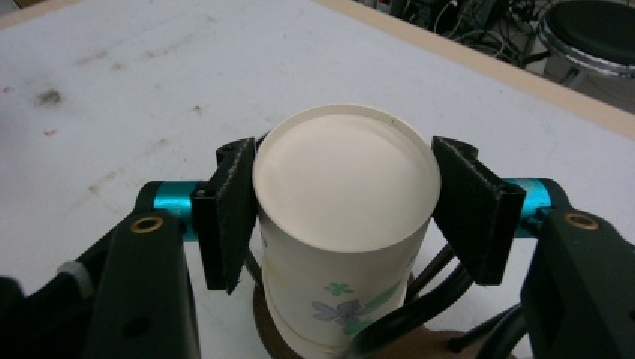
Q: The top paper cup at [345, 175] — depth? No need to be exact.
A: It's about 10 centimeters away.
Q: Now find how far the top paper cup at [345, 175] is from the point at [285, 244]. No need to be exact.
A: Roughly 3 centimeters.
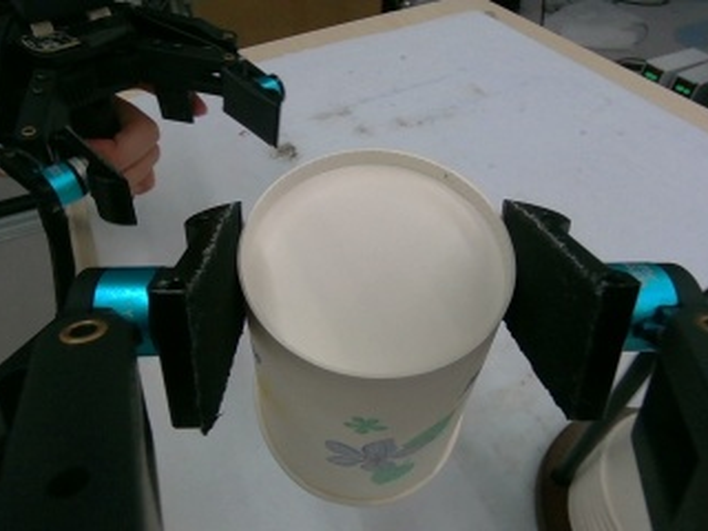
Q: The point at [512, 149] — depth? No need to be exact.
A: It's about 42 centimeters away.
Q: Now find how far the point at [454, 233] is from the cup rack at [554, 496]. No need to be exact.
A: Roughly 18 centimeters.
